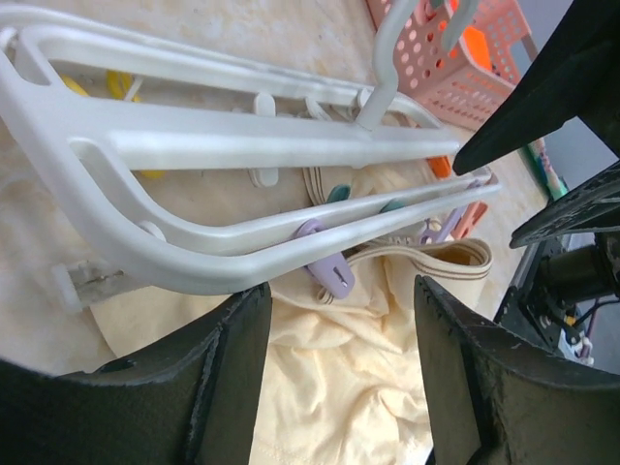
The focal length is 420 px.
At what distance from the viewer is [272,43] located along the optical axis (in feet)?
1.049

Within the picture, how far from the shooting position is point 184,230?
123mm

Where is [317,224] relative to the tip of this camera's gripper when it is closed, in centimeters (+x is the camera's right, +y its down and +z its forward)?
(-0.9, -2.2, 1.3)

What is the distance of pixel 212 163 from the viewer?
171 mm

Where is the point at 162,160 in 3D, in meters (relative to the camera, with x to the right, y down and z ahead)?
(-0.052, -0.026, 0.153)

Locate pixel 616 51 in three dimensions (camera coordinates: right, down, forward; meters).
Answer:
(0.136, -0.080, 0.173)

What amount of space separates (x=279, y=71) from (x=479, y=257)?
15.9 cm

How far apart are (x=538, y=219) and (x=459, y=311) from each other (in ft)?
0.283

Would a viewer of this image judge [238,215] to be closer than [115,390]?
No

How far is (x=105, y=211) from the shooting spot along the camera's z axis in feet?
0.358

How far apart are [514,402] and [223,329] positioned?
0.204 ft

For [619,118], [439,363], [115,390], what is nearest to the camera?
[115,390]

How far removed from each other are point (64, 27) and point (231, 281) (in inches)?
4.90

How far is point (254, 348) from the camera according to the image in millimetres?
121

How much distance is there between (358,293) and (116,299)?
11.6cm

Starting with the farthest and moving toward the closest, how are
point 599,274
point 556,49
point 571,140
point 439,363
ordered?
point 571,140, point 599,274, point 556,49, point 439,363

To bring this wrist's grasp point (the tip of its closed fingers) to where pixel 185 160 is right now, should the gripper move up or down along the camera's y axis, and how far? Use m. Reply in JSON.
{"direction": "up", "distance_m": 0.046}

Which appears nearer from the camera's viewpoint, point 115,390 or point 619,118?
point 115,390

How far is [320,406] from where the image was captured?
0.226m

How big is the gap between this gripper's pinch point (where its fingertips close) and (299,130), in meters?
0.095

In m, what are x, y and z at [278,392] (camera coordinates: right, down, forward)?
(-0.016, 0.082, 0.216)

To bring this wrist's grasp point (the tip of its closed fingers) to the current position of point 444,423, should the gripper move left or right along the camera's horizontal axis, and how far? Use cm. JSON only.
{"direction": "right", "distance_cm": 2.2}

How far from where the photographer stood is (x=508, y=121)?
0.603 ft

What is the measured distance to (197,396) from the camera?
0.076 meters

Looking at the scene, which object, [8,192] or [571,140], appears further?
[571,140]

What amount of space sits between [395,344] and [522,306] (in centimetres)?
24.0

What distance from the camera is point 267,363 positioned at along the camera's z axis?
0.219 metres
